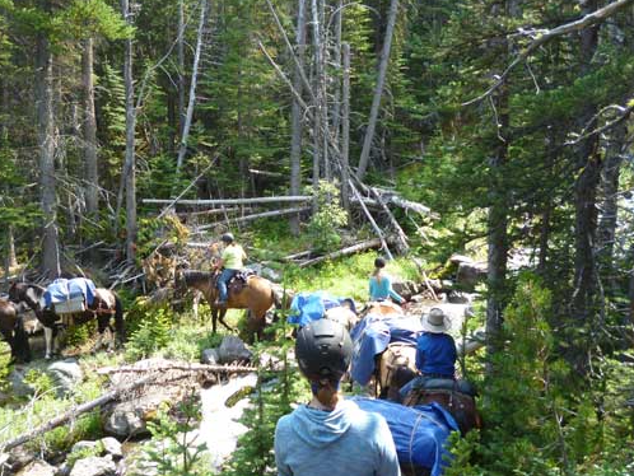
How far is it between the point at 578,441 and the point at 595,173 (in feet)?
9.27

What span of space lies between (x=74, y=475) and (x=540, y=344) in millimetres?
6479

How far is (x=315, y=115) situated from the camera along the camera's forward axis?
62.9 feet

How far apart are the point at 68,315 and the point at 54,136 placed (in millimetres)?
6255

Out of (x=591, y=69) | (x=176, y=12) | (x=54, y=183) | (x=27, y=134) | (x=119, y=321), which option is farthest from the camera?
(x=176, y=12)

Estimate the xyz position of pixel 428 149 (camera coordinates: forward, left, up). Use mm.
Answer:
(27352, -5144, 4073)

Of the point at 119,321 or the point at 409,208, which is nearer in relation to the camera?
the point at 119,321

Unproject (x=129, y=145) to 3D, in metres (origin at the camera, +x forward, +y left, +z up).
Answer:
(18.28, 5.74, 2.82)

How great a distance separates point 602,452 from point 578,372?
140 cm

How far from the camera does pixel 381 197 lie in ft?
64.9

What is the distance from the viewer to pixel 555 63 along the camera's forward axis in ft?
27.3

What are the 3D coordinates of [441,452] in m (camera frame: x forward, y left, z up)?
(4.60, -0.98, -1.69)

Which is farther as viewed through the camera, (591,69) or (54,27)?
(54,27)

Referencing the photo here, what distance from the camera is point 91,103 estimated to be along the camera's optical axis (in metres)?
19.6

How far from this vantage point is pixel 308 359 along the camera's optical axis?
9.05 ft

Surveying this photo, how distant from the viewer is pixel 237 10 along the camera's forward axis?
2542 cm

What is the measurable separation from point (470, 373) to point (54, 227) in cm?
1338

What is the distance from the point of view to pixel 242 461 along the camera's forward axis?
13.1ft

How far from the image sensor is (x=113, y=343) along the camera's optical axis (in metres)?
13.4

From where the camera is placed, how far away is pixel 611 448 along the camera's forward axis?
4780 mm

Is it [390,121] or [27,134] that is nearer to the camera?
[27,134]

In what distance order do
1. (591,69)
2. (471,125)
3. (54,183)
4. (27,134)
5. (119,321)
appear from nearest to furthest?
1. (591,69)
2. (471,125)
3. (119,321)
4. (54,183)
5. (27,134)

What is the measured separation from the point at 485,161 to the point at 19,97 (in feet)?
61.0
